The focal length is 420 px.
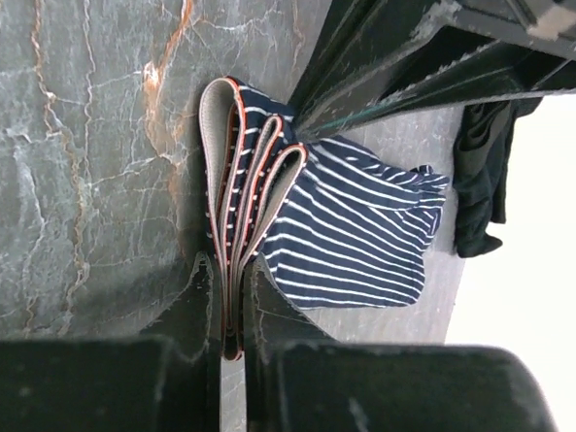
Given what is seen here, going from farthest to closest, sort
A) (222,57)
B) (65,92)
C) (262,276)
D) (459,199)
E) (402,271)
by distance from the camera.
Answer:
(459,199) → (402,271) → (222,57) → (262,276) → (65,92)

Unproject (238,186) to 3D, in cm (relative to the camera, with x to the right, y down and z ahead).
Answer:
(-1.7, -1.0, 13.7)

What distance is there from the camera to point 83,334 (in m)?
0.116

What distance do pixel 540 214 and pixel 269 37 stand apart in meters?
0.638

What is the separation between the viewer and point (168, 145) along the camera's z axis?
0.422ft

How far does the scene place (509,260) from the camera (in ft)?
2.224

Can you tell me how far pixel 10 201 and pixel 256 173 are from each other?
0.073 metres

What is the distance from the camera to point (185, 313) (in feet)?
0.289

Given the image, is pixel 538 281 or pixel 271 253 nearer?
pixel 271 253

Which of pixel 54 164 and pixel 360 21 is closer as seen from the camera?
pixel 54 164

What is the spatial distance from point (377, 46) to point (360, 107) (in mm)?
37

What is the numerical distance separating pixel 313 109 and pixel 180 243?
6.8 centimetres

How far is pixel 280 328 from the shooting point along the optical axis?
82 mm

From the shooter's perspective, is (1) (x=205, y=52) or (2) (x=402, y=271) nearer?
(1) (x=205, y=52)

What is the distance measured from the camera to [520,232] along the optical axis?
2.219 ft

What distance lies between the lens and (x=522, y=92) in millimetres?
151

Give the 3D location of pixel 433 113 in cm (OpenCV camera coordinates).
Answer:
(12.1, -8.7, 36.7)

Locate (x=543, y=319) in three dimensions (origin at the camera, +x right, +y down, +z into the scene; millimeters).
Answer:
(364, 149, 647)

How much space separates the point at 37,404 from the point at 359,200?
0.217 m

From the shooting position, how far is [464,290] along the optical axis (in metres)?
0.699

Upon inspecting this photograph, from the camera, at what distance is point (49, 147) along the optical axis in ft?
0.316

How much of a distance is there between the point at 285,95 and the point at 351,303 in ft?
0.445

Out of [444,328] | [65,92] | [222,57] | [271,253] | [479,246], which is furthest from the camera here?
[444,328]
